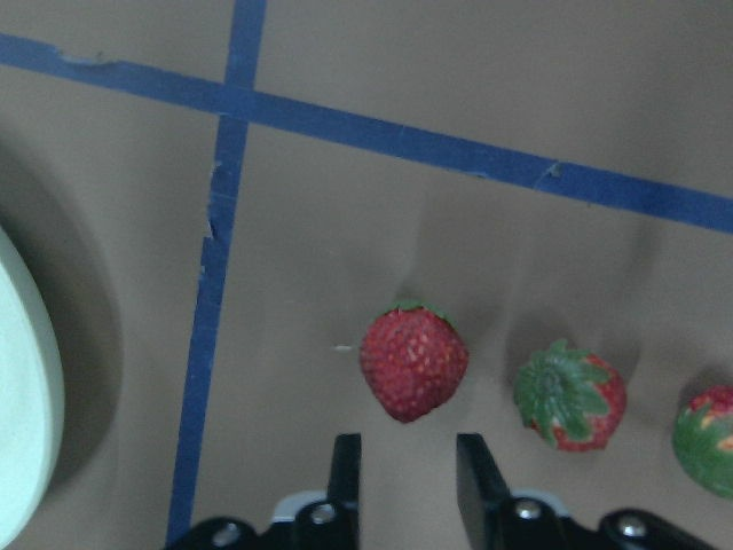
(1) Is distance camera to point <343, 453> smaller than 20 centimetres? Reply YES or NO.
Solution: YES.
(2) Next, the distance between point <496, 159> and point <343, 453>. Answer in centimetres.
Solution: About 9.6 centimetres.
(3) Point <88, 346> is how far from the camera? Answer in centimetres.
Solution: About 20.2 centimetres from the camera.
